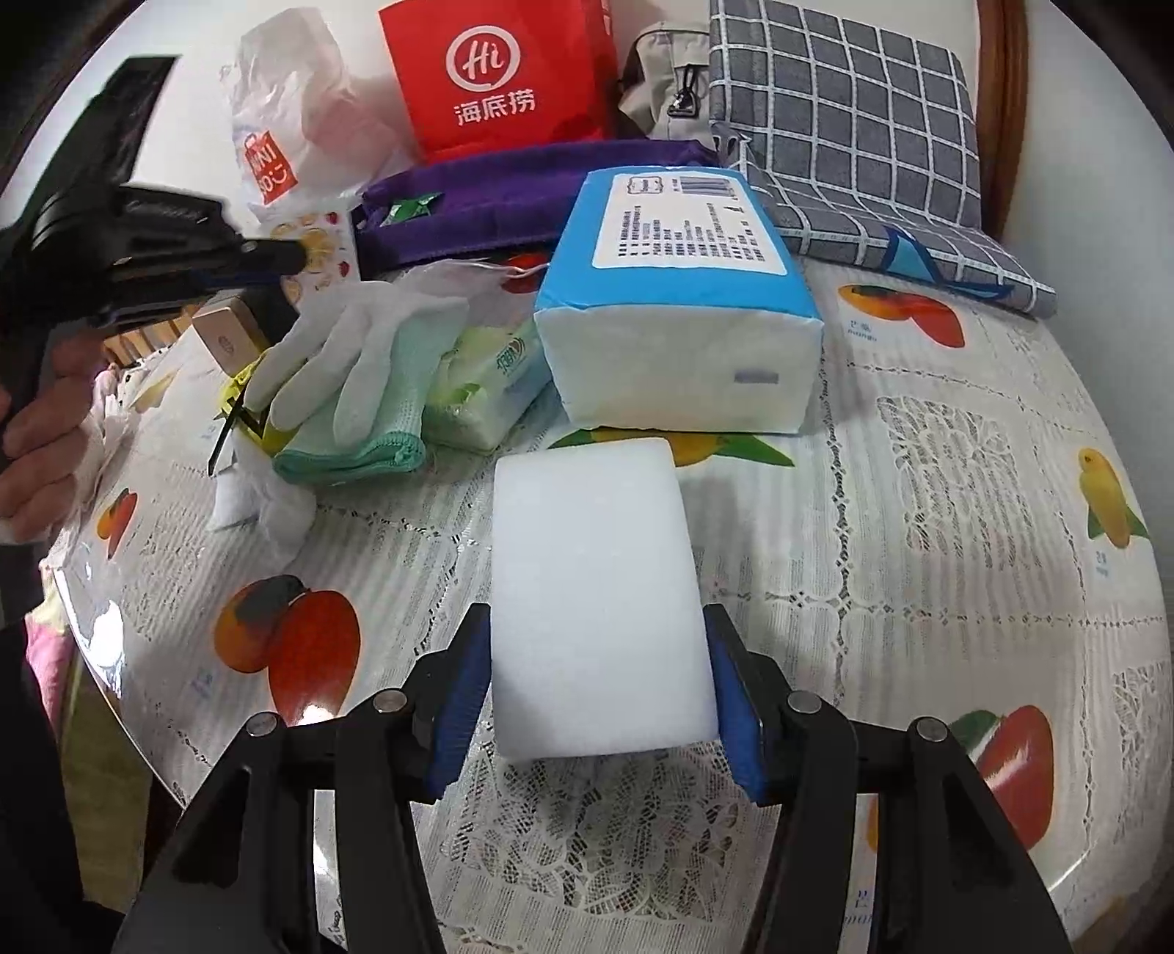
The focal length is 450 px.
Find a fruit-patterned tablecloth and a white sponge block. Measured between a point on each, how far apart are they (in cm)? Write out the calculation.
Fruit-patterned tablecloth: pixel (954, 514), depth ~ 12.8 cm
White sponge block: pixel (594, 587), depth ~ 10.9 cm
Gap across the image ~ 13.3 cm
Depth gap = 12.8 - 10.9 = 1.9 cm
Total distance = sqrt(gap across the image**2 + depth gap**2) = sqrt(13.3**2 + 1.9**2) = 13.4 cm
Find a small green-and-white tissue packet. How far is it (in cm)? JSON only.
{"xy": [483, 382], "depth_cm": 15.1}
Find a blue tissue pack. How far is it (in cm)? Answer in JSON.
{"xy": [676, 293], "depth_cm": 12.0}
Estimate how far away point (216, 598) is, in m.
0.143
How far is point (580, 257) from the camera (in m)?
0.137
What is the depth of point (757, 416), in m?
0.151
